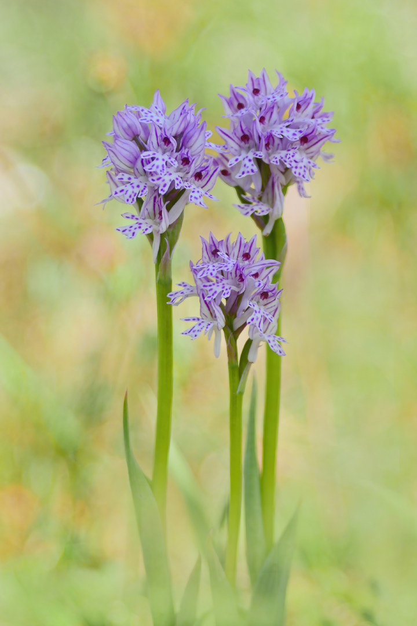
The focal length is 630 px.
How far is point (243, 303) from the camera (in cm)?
16.0
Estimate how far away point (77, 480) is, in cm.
24.4
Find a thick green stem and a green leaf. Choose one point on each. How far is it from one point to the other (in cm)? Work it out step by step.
Thick green stem: pixel (270, 398), depth ≈ 18.1 cm
Green leaf: pixel (253, 497), depth ≈ 18.3 cm
Difference in the image plane ≈ 2.9 cm
Depth difference = 18.3 - 18.1 = 0.2 cm
Straight-line distance = √(difference in the image plane² + depth difference²) = √(2.9² + 0.2²) = 2.9 cm
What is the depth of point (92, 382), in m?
0.26
